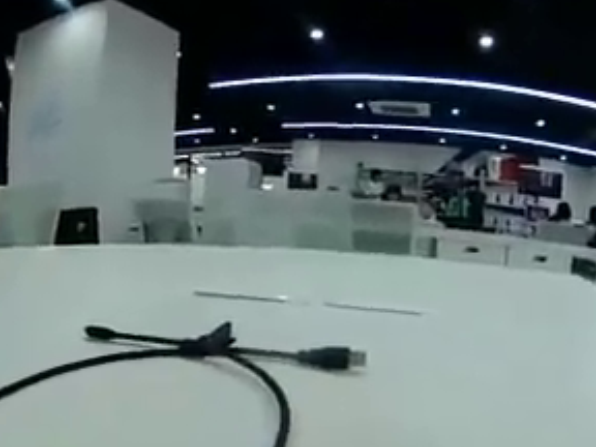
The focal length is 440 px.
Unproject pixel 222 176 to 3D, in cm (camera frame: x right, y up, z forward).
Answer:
(-46.8, 30.3, 272.0)

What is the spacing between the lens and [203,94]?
6082mm

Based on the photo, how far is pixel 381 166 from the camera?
625.9 centimetres

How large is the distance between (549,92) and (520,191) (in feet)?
4.494

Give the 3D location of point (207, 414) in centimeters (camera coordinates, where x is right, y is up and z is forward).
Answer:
(-5.4, -11.2, 23.6)

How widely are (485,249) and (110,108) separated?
8.725 feet

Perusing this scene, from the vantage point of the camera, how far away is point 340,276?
0.753 meters

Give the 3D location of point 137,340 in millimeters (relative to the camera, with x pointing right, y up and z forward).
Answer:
(-143, -100, 357)

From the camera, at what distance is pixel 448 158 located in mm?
6136

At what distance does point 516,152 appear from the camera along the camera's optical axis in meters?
6.014

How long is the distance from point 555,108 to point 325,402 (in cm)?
654.5

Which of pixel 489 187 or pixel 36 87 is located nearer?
pixel 36 87

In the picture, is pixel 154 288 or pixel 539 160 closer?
pixel 154 288

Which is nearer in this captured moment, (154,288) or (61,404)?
(61,404)

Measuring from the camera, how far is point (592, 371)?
31.8 centimetres

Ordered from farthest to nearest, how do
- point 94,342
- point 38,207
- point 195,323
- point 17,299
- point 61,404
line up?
1. point 38,207
2. point 17,299
3. point 195,323
4. point 94,342
5. point 61,404

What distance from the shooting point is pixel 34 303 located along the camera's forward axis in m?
0.514

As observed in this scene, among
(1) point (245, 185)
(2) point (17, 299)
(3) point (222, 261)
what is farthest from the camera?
(1) point (245, 185)

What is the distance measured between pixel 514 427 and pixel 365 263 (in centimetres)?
70.0

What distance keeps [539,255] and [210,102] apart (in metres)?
5.114

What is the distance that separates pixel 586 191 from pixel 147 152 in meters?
6.209

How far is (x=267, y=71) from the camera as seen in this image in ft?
17.609

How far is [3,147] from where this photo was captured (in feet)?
10.015
